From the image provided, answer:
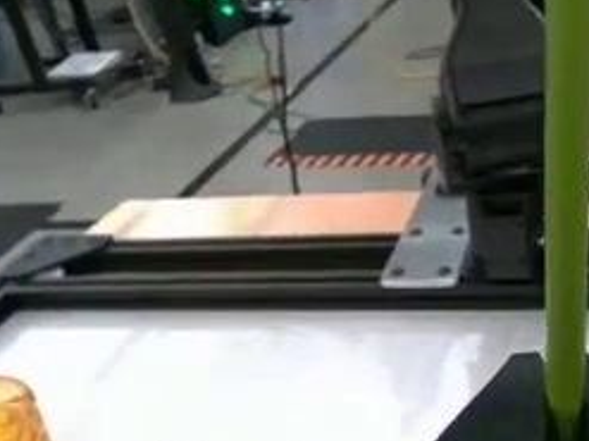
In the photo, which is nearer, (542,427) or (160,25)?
(542,427)

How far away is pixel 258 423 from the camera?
43.8cm

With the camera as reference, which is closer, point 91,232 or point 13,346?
point 13,346

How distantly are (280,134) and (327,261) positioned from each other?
296.5 cm

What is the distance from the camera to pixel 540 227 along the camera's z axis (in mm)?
469

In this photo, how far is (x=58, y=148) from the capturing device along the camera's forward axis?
396.5cm

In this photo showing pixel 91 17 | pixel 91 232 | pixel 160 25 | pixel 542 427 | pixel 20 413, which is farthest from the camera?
pixel 91 17

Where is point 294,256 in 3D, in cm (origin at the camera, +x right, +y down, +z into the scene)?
(0.3, 2.7, 57.9)

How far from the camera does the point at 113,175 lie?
3.506 m

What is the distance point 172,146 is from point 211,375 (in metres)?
3.244

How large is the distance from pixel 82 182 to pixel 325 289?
3.099 metres

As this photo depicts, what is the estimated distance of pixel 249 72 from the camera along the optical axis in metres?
4.393

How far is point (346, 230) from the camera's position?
607 millimetres

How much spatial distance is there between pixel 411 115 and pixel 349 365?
300.1cm

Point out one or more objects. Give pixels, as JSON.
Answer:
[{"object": "thin green stem", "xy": [566, 117]}]

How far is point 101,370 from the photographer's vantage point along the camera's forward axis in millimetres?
526

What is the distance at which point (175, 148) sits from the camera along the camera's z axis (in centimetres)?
363.4

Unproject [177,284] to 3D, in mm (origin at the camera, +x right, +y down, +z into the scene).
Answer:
(-78, 46, 579)
